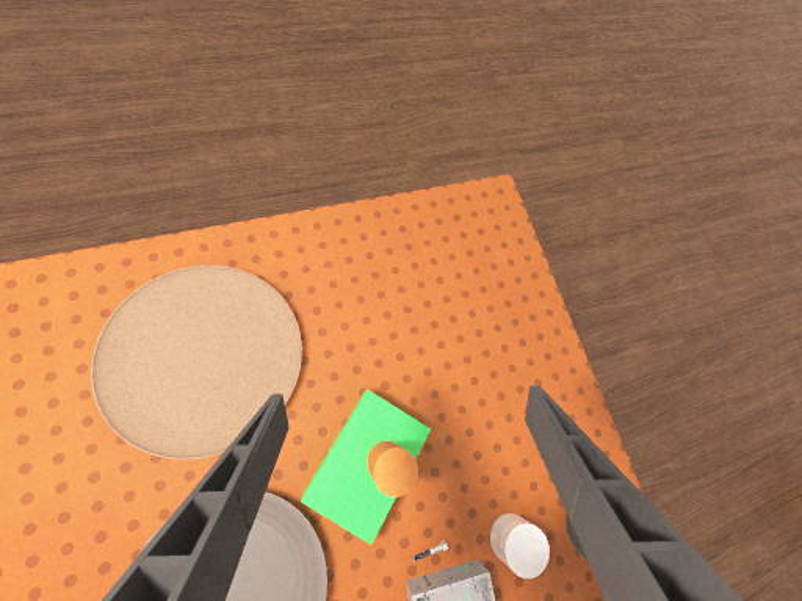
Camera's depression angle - 71 deg
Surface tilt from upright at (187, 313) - 90 deg
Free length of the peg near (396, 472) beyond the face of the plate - 5 cm
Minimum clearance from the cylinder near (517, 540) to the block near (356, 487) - 11 cm
